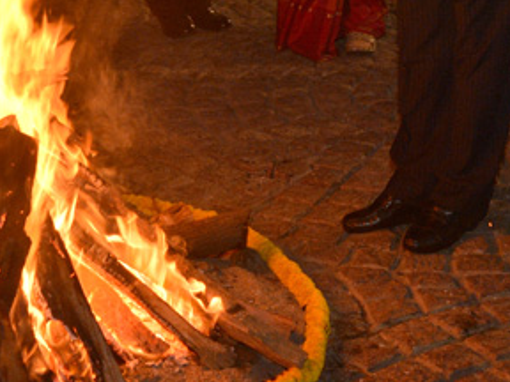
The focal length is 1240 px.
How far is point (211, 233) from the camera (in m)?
4.79
